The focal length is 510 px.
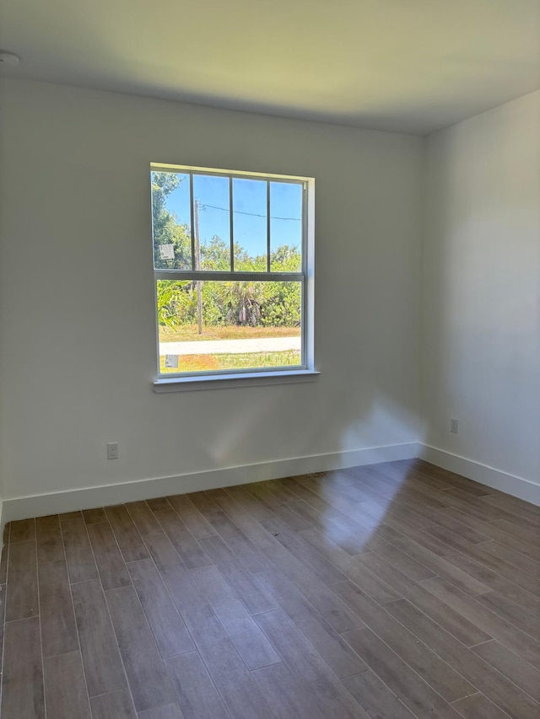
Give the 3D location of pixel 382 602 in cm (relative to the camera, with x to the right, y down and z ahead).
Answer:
(51, 109, 231)

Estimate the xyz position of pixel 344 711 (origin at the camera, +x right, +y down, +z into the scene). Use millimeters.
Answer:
(246, 1162, 1694)

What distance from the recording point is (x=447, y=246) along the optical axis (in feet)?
13.4

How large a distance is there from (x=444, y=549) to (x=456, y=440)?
56.7 inches

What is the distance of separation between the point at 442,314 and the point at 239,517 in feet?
7.51

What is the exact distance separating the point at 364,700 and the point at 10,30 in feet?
10.5

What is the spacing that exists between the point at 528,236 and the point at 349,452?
80.6 inches

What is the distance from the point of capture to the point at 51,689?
181 cm

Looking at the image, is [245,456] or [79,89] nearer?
[79,89]

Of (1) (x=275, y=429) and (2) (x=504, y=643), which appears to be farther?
(1) (x=275, y=429)

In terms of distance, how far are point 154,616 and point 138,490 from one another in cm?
135

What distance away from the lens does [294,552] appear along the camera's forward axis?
2777 mm

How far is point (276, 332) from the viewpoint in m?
3.98

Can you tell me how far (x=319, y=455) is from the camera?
4070 millimetres

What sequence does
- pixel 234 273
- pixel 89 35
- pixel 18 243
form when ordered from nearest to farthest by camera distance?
1. pixel 89 35
2. pixel 18 243
3. pixel 234 273

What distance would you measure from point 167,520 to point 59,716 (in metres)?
1.52

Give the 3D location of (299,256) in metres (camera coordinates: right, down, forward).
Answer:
(0.23, -0.80, 3.99)

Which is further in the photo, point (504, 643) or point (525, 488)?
point (525, 488)

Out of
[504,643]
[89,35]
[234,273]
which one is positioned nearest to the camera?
[504,643]

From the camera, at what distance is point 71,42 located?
257cm

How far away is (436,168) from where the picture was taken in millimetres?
4145

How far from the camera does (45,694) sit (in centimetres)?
178

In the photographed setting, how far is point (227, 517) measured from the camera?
3.23 meters
